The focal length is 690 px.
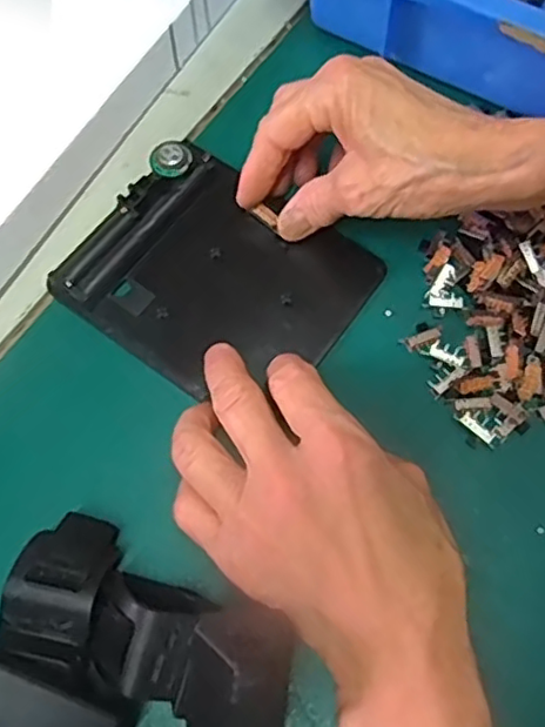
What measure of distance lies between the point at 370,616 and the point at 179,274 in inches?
7.13

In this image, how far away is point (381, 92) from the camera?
278 millimetres

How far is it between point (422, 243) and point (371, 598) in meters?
0.181

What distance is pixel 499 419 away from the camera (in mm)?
306

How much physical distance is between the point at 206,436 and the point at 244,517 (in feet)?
0.121

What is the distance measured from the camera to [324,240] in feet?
1.138

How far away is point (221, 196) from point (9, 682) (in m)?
0.229

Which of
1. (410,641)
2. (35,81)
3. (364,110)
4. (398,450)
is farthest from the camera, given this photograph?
(35,81)

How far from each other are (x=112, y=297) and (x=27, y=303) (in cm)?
4.1

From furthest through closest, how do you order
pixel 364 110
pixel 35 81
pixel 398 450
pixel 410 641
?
pixel 35 81, pixel 398 450, pixel 364 110, pixel 410 641

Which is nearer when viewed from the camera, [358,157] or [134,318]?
[358,157]

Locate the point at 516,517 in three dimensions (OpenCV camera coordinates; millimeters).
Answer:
(105, 65, 295)

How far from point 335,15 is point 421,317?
0.187 m

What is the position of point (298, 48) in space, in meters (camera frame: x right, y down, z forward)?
(0.017, -0.194, 0.416)

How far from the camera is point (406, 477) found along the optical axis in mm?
261

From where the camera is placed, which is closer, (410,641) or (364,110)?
(410,641)

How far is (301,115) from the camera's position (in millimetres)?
296

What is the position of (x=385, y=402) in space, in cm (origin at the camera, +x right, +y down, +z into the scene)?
(5.3, 1.7, 31.7)

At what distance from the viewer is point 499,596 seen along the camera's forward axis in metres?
0.284

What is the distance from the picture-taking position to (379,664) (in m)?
0.239

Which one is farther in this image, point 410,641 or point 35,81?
point 35,81

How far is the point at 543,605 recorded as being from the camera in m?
0.281

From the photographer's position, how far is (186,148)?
34.8 centimetres
